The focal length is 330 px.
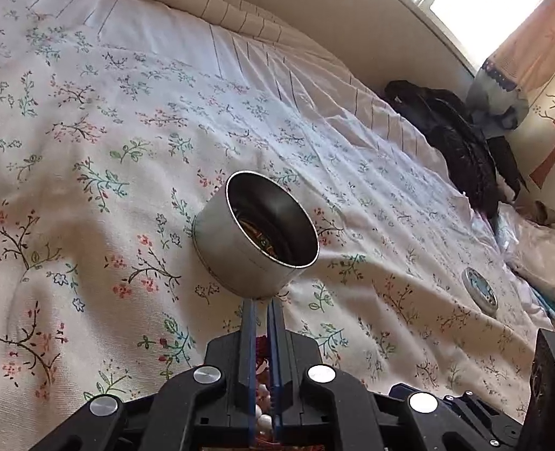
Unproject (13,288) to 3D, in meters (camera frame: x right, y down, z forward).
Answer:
(-0.158, 0.038, 0.151)

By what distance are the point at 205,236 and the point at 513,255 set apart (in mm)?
955

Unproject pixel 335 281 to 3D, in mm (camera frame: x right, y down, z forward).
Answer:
(59, 57, 331)

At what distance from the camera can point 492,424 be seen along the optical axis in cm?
16.4

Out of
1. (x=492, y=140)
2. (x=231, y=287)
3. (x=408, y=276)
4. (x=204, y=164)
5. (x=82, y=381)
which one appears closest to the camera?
(x=82, y=381)

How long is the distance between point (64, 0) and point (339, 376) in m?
0.672

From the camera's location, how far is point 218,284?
25.1cm

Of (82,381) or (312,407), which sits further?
(82,381)

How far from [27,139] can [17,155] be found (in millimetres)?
26

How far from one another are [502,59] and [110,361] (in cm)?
162.3

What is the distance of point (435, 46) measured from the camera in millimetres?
1126

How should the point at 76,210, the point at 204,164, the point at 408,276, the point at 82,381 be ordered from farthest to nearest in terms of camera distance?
the point at 408,276 → the point at 204,164 → the point at 76,210 → the point at 82,381

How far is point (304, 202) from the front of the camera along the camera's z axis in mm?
374

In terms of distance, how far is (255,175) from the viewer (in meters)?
0.294

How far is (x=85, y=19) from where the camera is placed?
0.414 metres

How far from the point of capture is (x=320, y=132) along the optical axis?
625 mm

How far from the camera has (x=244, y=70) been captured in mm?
620

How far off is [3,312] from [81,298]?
51 millimetres

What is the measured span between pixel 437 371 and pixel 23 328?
399 mm

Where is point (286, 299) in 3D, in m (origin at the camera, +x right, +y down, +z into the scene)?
(0.009, 0.066, 0.290)

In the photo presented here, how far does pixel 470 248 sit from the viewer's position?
0.679m

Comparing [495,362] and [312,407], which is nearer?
[312,407]

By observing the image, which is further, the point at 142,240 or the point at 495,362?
the point at 495,362
